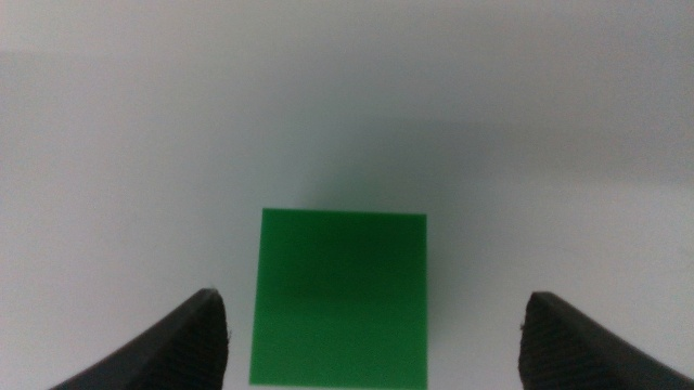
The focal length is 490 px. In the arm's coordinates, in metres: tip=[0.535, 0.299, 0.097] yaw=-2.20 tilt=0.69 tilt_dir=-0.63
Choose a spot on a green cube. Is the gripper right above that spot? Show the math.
Green cube: pixel (342, 295)
Where the gripper would land: (367, 335)
Offset right in the image ≈ -0.007 m
Offset up in the image ≈ 0.011 m
Image right, in the arm's axes = (cos(yaw), sin(yaw)) = (cos(-2.20), sin(-2.20)) = (-0.589, -0.808)
Image up, in the arm's axes = (-sin(yaw), cos(yaw)) = (0.808, -0.589)
Move = offset right × image right + offset up × image up = -0.007 × (-0.589, -0.808) + 0.011 × (0.808, -0.589) = (0.013, -0.001) m
Target = tip + move = (0.535, 0.299) + (0.013, -0.001) = (0.548, 0.298) m
Distance to move = √(0.013² + (-0.001)²) = 0.013 m
Lined up (within 0.02 m)? 0.013 < 0.02, so yes
